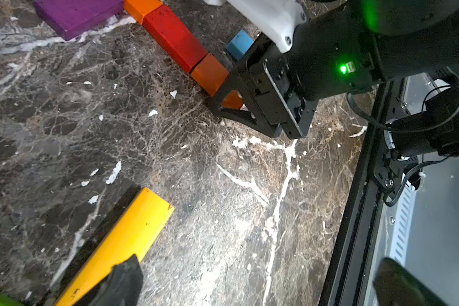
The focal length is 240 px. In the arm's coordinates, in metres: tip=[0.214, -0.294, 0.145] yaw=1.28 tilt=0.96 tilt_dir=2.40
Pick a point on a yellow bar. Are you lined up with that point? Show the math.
Yellow bar: at (130, 239)
Where the gripper would land if lowered straight down: (170, 249)
Error right in the picture ≈ -0.034 m
Error up in the picture ≈ 0.008 m
Picture right, in the arm's axes = (cos(yaw), sin(yaw)) = (cos(1.28), sin(1.28)) = (0.287, 0.958)
Picture up, in the arm's axes = (-sin(yaw), cos(yaw)) = (-0.958, 0.287)
Move = error right × picture right + error up × picture up = -0.034 × (0.287, 0.958) + 0.008 × (-0.958, 0.287) = (-0.017, -0.030) m
Target = tip + move = (0.214, -0.294) + (-0.017, -0.030) = (0.197, -0.324) m
Length of the move = √((-0.017)² + (-0.030)²) = 0.034 m
Lined up (within 0.02 m)? 0.034 ≥ 0.02, so no
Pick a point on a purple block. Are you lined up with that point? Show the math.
Purple block: at (78, 7)
Where the gripper would land if lowered straight down: (170, 249)
Error right in the picture ≈ -0.099 m
Error up in the picture ≈ 0.174 m
Picture right, in the arm's axes = (cos(yaw), sin(yaw)) = (cos(1.28), sin(1.28)) = (0.287, 0.958)
Picture up, in the arm's axes = (-sin(yaw), cos(yaw)) = (-0.958, 0.287)
Move = error right × picture right + error up × picture up = -0.099 × (0.287, 0.958) + 0.174 × (-0.958, 0.287) = (-0.195, -0.045) m
Target = tip + move = (0.214, -0.294) + (-0.195, -0.045) = (0.019, -0.339) m
Length of the move = √((-0.195)² + (-0.045)²) = 0.200 m
Lined up (within 0.02 m)? 0.200 ≥ 0.02, so no
